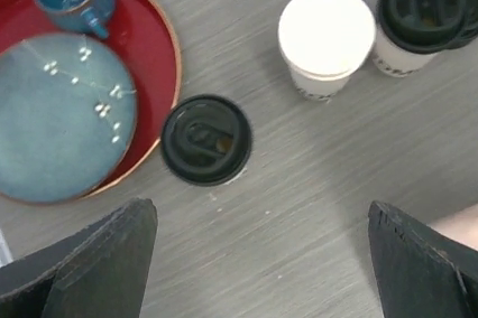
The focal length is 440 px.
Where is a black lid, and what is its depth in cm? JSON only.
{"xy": [205, 145], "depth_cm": 40.3}
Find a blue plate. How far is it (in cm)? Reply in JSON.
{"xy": [51, 117], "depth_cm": 53.1}
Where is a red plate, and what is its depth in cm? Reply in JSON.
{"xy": [8, 18], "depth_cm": 56.7}
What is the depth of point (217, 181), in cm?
40.7
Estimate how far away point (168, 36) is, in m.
0.546
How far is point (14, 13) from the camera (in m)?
0.567
